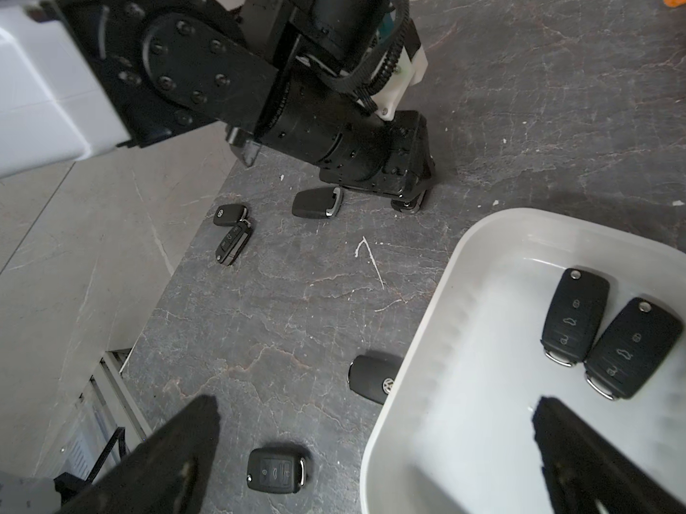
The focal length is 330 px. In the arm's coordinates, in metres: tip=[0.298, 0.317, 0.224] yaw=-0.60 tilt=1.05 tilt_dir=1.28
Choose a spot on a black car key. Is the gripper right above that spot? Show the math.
Black car key: at (635, 344)
Where the gripper would land: (503, 416)
Offset right in the picture ≈ 0.095 m
Offset up in the picture ≈ 0.041 m
Picture right, in the arm's axes = (cos(yaw), sin(yaw)) = (cos(-0.60), sin(-0.60)) = (0.825, -0.565)
Picture up, in the arm's axes = (-sin(yaw), cos(yaw)) = (0.565, 0.825)
Move = offset right × picture right + offset up × picture up = 0.095 × (0.825, -0.565) + 0.041 × (0.565, 0.825) = (0.102, -0.020) m
Target = tip + move = (0.298, 0.317) + (0.102, -0.020) = (0.400, 0.297) m
Length of the move = √(0.102² + (-0.020)²) = 0.104 m
Lined up (within 0.02 m)? 0.104 ≥ 0.02, so no
